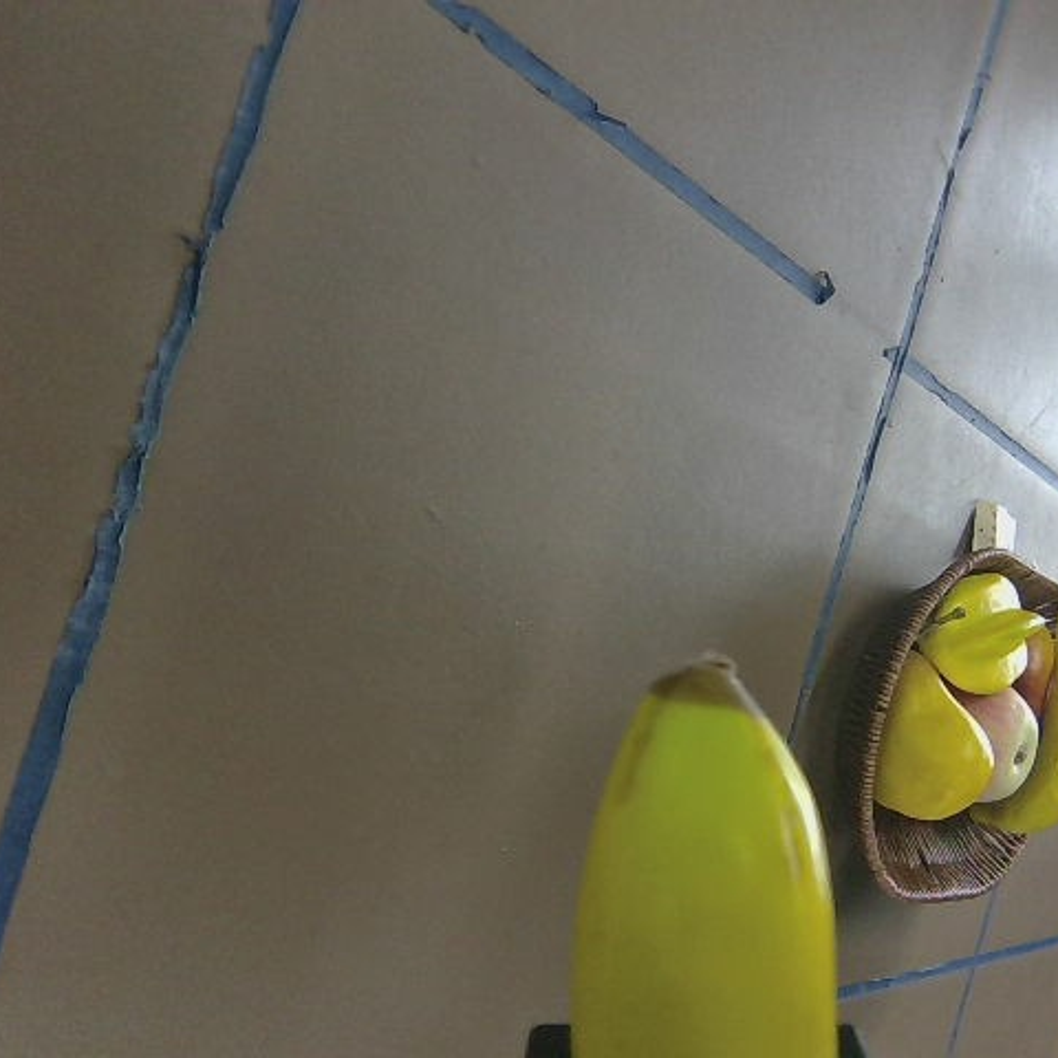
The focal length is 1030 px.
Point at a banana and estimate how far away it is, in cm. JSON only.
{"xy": [706, 931], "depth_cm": 12.6}
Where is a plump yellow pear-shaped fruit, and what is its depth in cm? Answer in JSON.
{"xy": [937, 754], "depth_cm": 57.2}
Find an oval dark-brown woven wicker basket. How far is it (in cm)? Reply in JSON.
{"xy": [953, 858], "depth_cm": 68.4}
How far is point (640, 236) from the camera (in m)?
0.423
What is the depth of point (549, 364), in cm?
40.2
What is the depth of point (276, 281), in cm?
31.5
